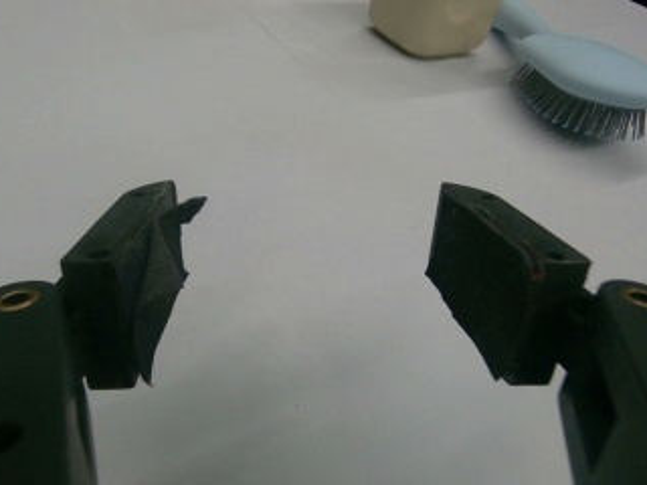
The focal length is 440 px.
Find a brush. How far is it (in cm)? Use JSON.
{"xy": [583, 83], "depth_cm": 25.7}
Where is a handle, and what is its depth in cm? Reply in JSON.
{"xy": [518, 21], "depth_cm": 36.0}
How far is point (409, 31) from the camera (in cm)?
32.9
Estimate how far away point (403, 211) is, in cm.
20.9
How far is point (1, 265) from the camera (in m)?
0.156
